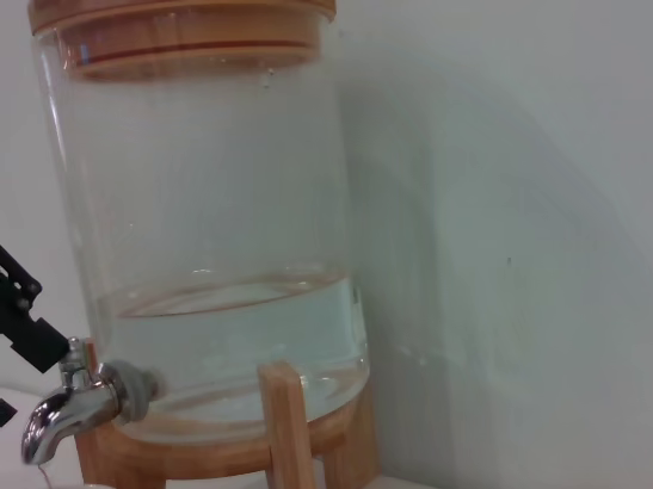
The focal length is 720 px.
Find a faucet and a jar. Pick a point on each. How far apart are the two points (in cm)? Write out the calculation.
Faucet: at (117, 392), depth ~ 35.5 cm
Jar: at (197, 137), depth ~ 33.7 cm
Difference in the image plane ~ 12.9 cm
Depth difference = 35.5 - 33.7 = 1.8 cm
Distance = sqrt(difference in the image plane**2 + depth difference**2) = sqrt(12.9**2 + 1.8**2) = 13.0 cm
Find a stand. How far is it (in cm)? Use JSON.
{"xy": [136, 468], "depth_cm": 36.3}
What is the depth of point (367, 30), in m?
0.46
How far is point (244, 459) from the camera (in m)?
0.35
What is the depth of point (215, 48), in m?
0.33
